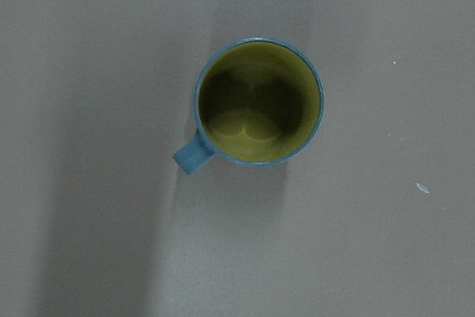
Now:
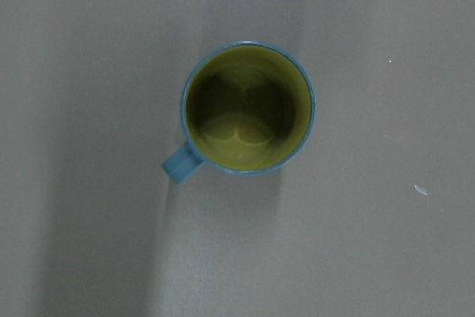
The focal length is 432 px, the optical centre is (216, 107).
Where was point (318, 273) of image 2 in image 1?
[321, 267]
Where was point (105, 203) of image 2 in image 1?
[114, 195]
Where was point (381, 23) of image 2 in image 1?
[385, 25]
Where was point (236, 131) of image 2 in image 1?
[243, 127]
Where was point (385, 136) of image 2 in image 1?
[389, 134]
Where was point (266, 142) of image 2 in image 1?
[273, 138]
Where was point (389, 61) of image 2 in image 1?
[393, 62]
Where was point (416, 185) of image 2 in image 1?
[418, 183]
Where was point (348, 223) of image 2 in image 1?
[351, 218]
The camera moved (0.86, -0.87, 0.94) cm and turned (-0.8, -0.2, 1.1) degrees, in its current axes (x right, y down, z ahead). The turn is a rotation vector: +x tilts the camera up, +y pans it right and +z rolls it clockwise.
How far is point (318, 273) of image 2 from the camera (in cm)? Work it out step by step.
Match in image 1: (321, 267)
Lens distortion: small
With the camera's turn undone = (321, 267) rotated by (0.8, 0.2, -1.1) degrees = (325, 258)
Shift in y = 258 − 273 = -15 px
Pixels from centre = 258 − 107 = 151 px
Depth = (focal length × move down − pixels from centre × move ahead) / shift = (432 × (-0.87) − 151 × 0.94) / (-15) = (-375.84 − 141.94) / (-15) = -517.78 / (-15) = 34.5 cm
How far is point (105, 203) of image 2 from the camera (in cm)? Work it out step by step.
Match in image 1: (114, 195)
Lens distortion: small
With the camera's turn undone = (114, 195) rotated by (0.8, 0.2, -1.1) degrees = (118, 191)
Shift in x = 118 − 105 = 13 px
Pixels from centre = 118 − 216 = -98 px
Depth = (focal length × move right − pixels from centre × move ahead) / shift = (432 × 0.86 − (-98) × 0.94) / 13 = (371.52 − (-92.12)) / 13 = 463.64 / 13 = 35.7 cm
